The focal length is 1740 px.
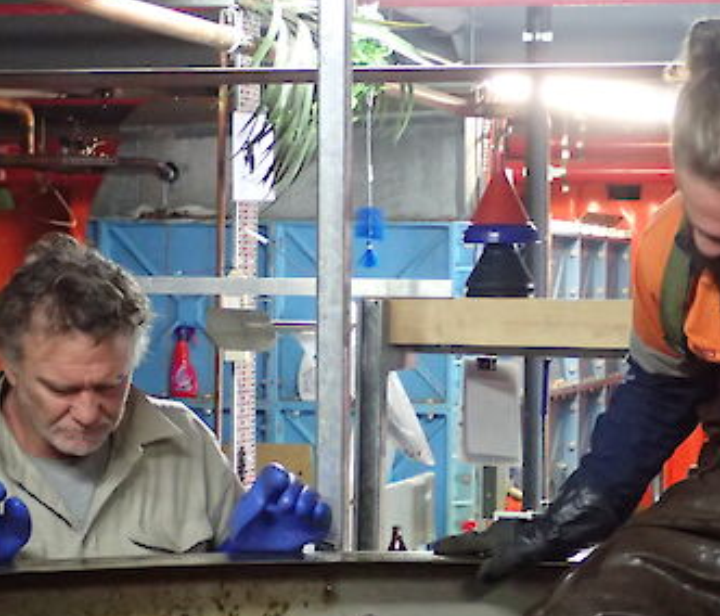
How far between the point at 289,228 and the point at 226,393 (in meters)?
0.99

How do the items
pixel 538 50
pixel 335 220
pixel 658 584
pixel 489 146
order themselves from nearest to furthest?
pixel 658 584, pixel 335 220, pixel 538 50, pixel 489 146

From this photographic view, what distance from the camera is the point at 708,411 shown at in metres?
2.47

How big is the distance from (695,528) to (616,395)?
1.02 feet

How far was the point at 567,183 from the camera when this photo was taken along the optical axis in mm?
10613

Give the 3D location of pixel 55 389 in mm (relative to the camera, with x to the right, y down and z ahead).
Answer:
(-535, 144, 3095)

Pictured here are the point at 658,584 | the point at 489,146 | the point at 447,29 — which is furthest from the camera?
the point at 489,146

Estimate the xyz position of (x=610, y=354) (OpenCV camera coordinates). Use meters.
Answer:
(0.46, 0.09, 3.17)

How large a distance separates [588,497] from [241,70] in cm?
292

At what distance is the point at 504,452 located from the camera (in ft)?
11.4

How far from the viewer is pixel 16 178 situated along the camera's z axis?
36.2 ft

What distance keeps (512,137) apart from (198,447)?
6.83 metres

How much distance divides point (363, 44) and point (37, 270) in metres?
4.37

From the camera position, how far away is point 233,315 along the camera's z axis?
3.78 m

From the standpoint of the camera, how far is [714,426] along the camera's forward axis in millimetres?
2463

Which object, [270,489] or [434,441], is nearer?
[270,489]

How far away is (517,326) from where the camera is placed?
3.08m

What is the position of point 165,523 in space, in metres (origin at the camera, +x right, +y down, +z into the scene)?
(-0.35, 0.39, 3.19)

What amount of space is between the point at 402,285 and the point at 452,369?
14.2ft

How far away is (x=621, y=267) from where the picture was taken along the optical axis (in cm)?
1075

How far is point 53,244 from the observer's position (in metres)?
3.40

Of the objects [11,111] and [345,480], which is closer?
[345,480]
